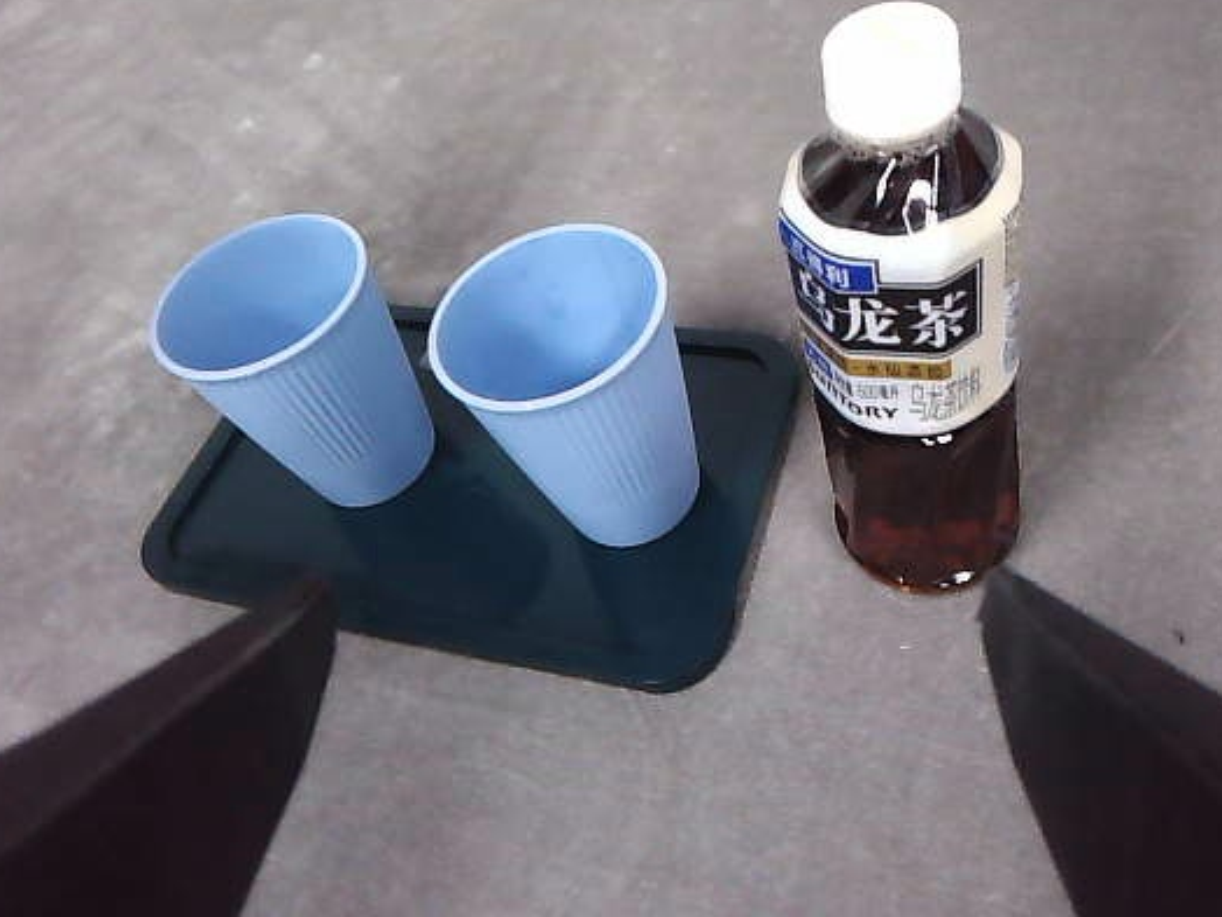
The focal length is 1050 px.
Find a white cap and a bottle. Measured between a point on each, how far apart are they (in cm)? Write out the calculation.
White cap: at (889, 59), depth ≈ 23.2 cm
Bottle: at (901, 199), depth ≈ 24.5 cm
Difference in the image plane ≈ 2.9 cm
Depth difference = 24.5 − 23.2 = 1.3 cm
Total distance = √(difference in the image plane² + depth difference²) = √(2.9² + 1.3²) = 3.2 cm
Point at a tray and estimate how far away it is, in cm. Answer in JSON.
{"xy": [465, 565], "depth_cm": 41.4}
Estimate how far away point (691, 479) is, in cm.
39.9
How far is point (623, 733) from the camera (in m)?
0.36
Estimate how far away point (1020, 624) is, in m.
0.11
